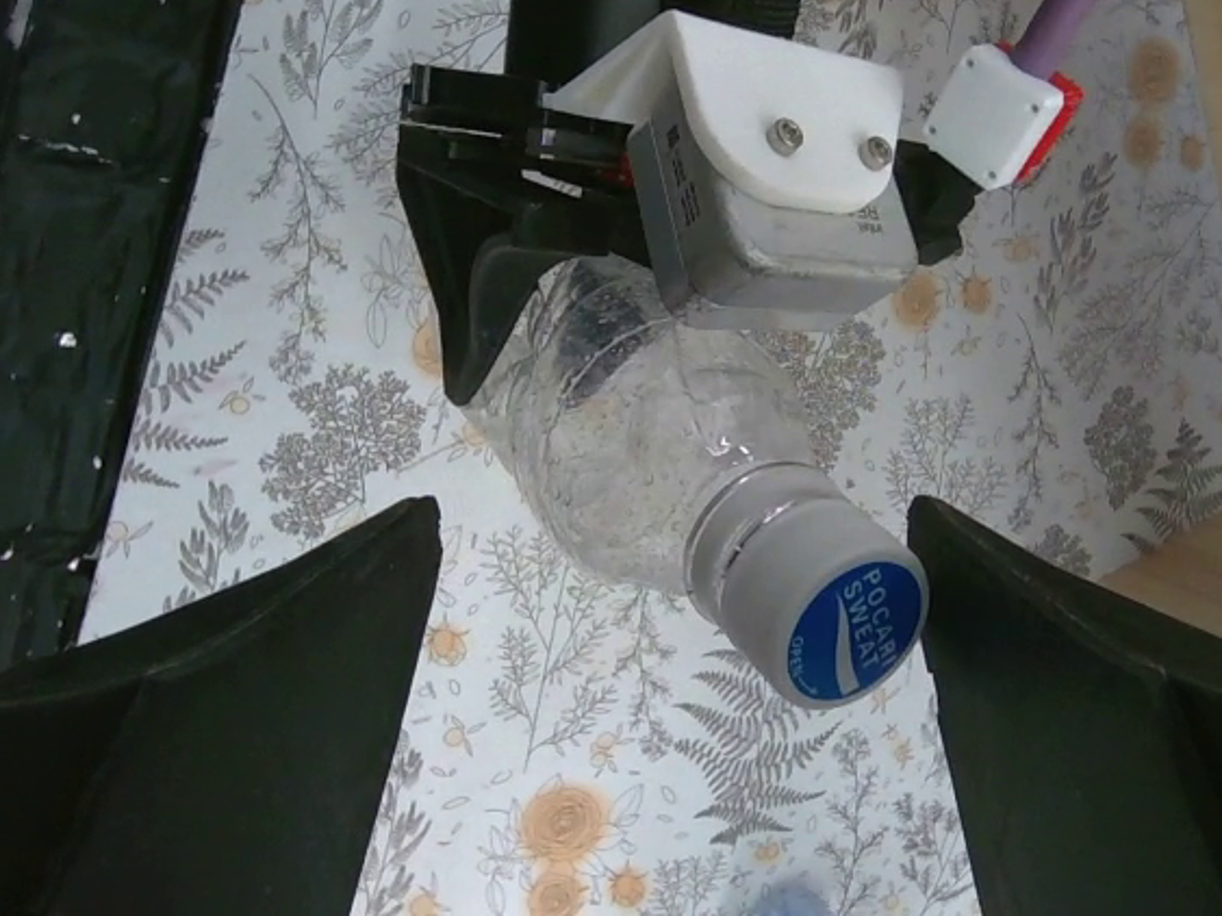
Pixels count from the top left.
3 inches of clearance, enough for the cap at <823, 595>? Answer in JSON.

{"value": true}

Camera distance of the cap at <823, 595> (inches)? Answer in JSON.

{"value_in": 4.9}

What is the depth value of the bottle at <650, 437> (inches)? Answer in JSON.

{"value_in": 6.1}

